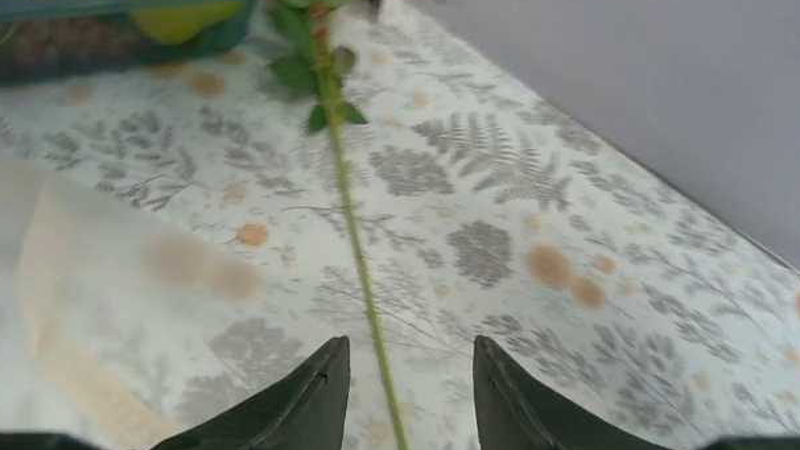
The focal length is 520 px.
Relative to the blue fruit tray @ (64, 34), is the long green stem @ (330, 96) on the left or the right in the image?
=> right
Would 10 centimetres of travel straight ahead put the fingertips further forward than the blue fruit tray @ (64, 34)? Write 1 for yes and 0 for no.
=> 0
